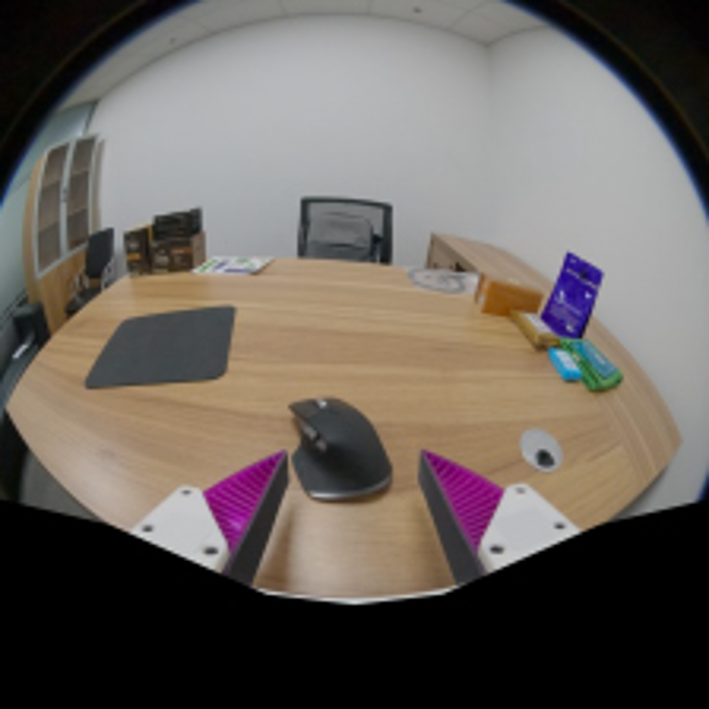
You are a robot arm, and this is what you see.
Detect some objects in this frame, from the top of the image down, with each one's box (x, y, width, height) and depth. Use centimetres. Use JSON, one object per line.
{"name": "black mesh office chair", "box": [298, 196, 94, 67], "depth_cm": 105.8}
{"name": "dark brown box", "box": [123, 225, 29, 50], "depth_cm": 54.8}
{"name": "dark brown box", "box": [152, 231, 54, 41], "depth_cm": 59.9}
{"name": "purple snack bag", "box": [541, 253, 64, 86], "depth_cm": 46.8}
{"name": "black mouse pad", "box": [85, 307, 152, 82], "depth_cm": 35.9}
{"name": "blue packet", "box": [548, 348, 34, 32], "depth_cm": 37.9}
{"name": "black computer mouse", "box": [288, 399, 104, 101], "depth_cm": 21.6}

